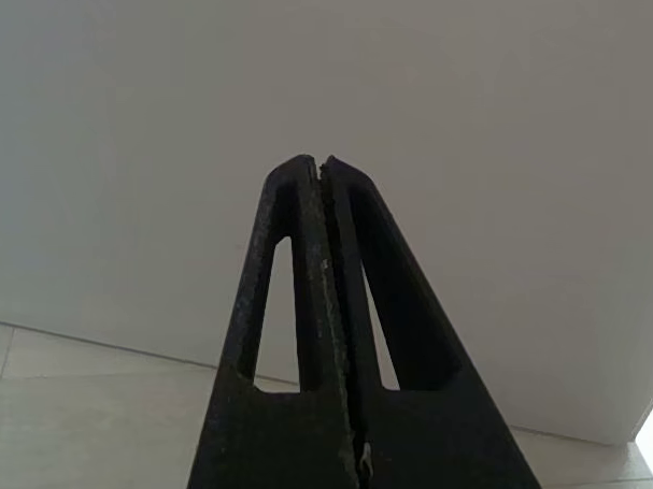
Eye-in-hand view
1. Say whether the spot at (239, 112) sits closer to the lens than the spot at (1, 234) does.
Yes
2. What distance is there between the spot at (481, 131) and the spot at (143, 230) (metres)? A rough figure will do.
0.40 m
3. Is the spot at (143, 230) set back farther from the camera than the spot at (481, 131)?
Yes
